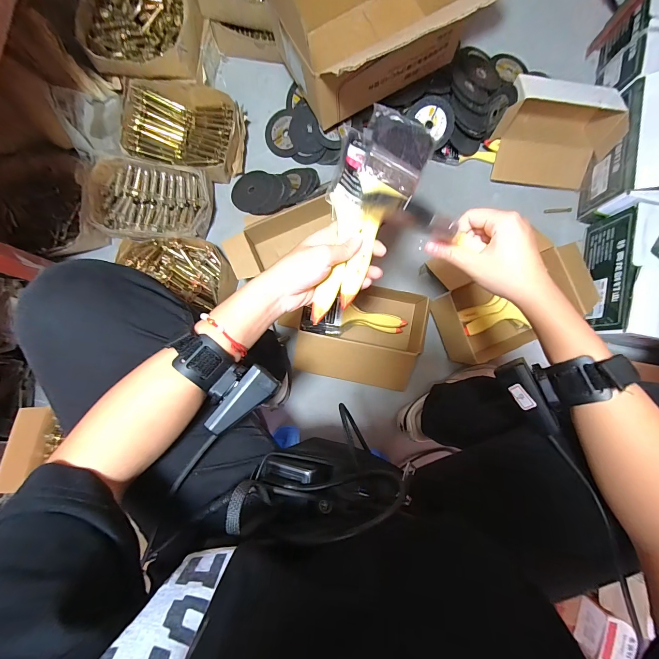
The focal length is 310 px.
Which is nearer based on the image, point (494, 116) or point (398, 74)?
point (398, 74)

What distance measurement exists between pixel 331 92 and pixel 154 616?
2.207 feet

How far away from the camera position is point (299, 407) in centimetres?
63.8

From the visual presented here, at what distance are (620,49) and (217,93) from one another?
84.1 centimetres

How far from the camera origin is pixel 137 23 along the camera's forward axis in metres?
0.57

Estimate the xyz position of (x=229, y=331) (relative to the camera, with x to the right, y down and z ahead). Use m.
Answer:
(-0.085, 0.001, 0.259)

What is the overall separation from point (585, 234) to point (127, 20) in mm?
1012

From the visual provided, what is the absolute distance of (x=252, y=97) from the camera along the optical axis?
673 millimetres

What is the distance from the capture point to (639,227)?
1.843 feet

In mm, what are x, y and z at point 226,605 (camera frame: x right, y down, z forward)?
(-49, 131, 145)

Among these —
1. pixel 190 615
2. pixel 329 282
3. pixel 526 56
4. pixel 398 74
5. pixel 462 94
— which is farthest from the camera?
pixel 526 56

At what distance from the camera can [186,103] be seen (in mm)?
635

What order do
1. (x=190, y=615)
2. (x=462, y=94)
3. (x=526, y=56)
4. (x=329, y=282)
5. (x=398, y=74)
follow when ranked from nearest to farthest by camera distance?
(x=190, y=615), (x=329, y=282), (x=398, y=74), (x=462, y=94), (x=526, y=56)

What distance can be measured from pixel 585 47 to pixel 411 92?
43.1 cm

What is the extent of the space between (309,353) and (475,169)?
0.56 m

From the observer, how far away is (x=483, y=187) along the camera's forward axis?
0.69m

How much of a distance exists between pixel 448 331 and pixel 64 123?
2.678 feet

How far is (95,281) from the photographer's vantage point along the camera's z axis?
0.25m

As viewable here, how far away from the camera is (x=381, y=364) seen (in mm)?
611

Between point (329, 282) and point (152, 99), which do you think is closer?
point (329, 282)

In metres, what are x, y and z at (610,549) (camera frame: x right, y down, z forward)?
(0.233, 0.182, 0.253)

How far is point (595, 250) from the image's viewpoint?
636mm

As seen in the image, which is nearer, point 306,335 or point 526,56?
point 306,335
